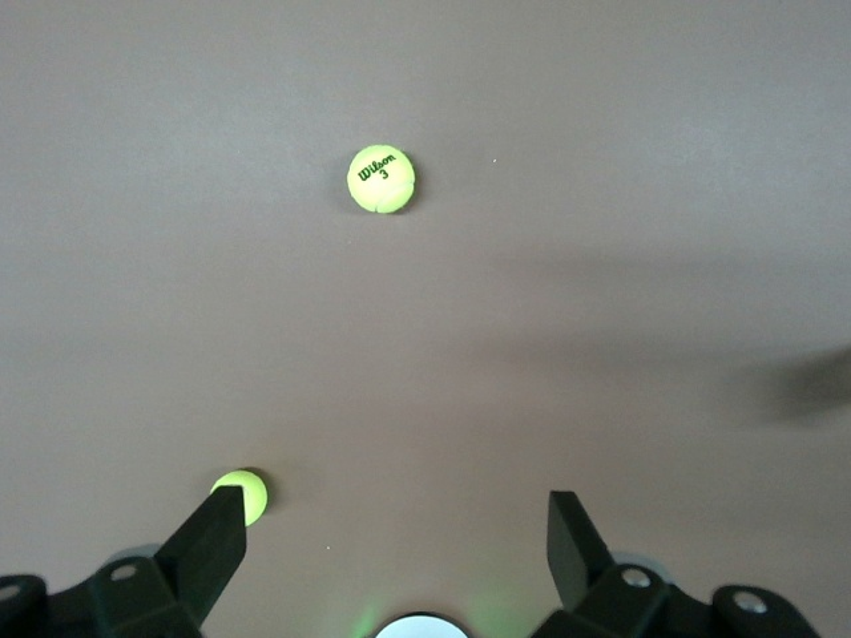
How wide is the ball at (379, 180), for grasping purposes? In metres, please.
=> About 0.067 m
I'd like the distance from the camera to the ball at (379, 180). In metres, please.
=> About 0.510 m
